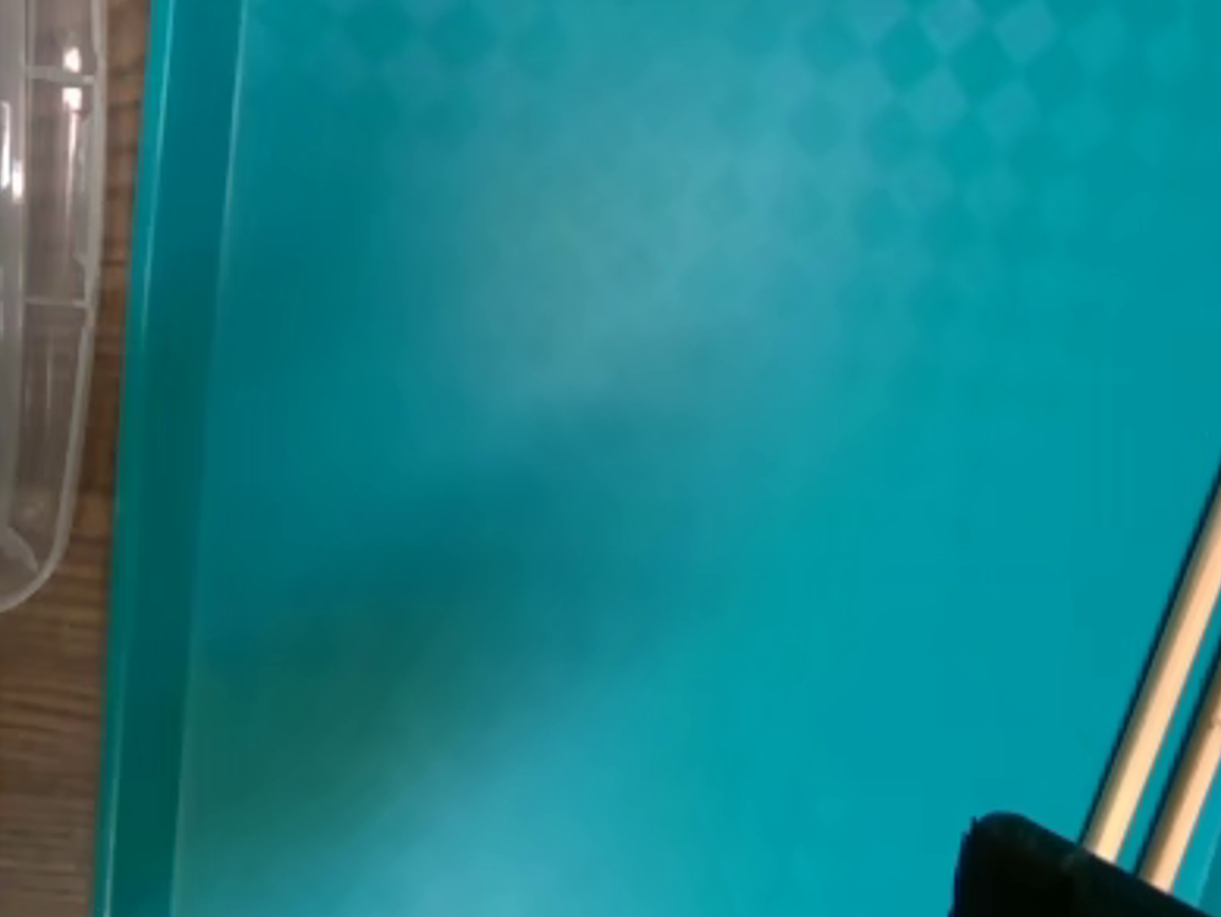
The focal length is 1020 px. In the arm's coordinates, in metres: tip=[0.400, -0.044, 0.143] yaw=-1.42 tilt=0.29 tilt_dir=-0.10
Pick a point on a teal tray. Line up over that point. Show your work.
Teal tray: pixel (717, 255)
Spot straight below the gripper: (425, 526)
Offset right in the picture ≈ 0.066 m
Offset up in the picture ≈ 0.063 m
Picture right, in the arm's axes = (cos(yaw), sin(yaw)) = (cos(-1.42), sin(-1.42)) = (0.150, -0.989)
Picture up, in the arm's axes = (-sin(yaw), cos(yaw)) = (0.989, 0.150)
Move = offset right × picture right + offset up × picture up = 0.066 × (0.150, -0.989) + 0.063 × (0.989, 0.150) = (0.072, -0.056) m
New position = tip + move = (0.400, -0.044) + (0.072, -0.056) = (0.472, -0.100) m
Distance to move = √(0.072² + (-0.056)²) = 0.091 m
Already lined up (within 0.02 m)? 0.091 ≥ 0.02, so no
